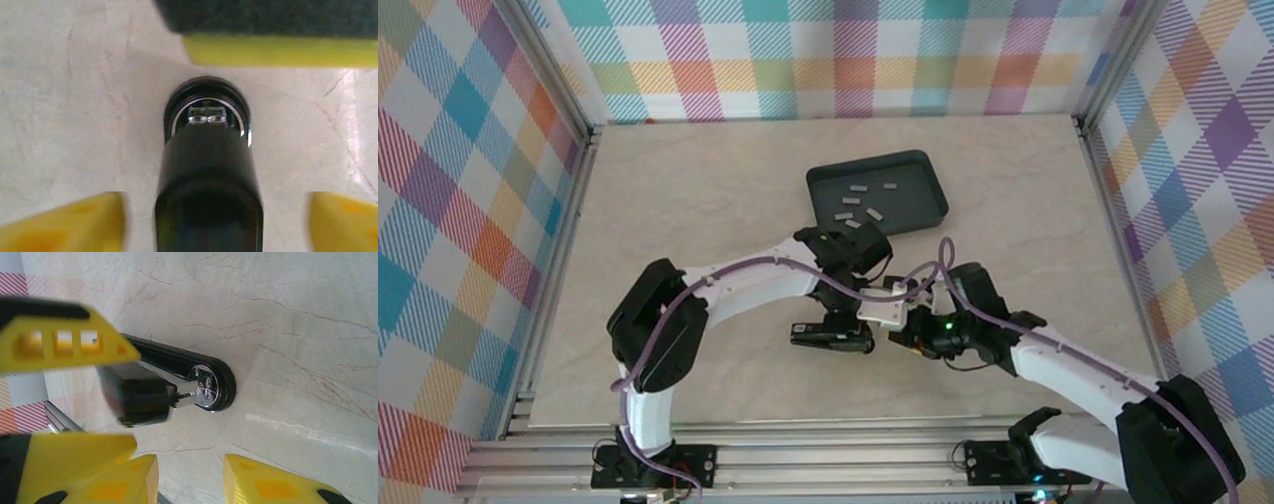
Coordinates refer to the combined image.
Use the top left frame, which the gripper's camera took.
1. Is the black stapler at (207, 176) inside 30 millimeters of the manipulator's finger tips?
Yes
